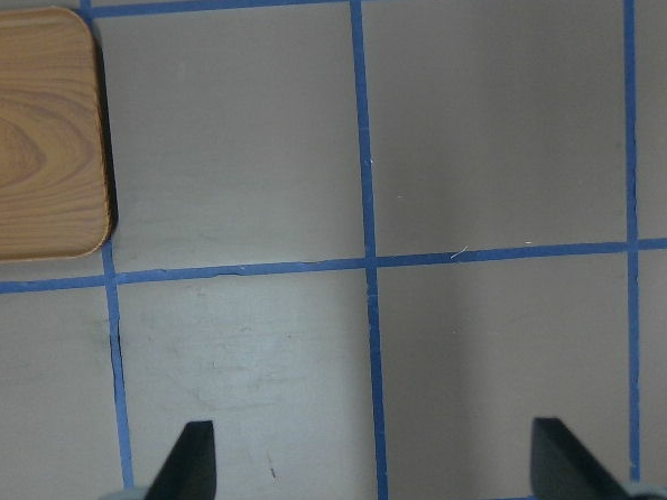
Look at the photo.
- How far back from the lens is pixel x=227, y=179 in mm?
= 471
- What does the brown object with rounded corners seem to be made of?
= Wood, or something wood-look
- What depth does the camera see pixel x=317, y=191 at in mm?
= 472
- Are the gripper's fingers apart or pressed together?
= The gripper's fingers are apart.
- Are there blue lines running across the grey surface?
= Yes, there are.
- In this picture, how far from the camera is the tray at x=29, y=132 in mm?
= 464
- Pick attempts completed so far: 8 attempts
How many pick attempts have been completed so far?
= 8 attempts
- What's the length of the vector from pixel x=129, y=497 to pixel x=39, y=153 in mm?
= 332
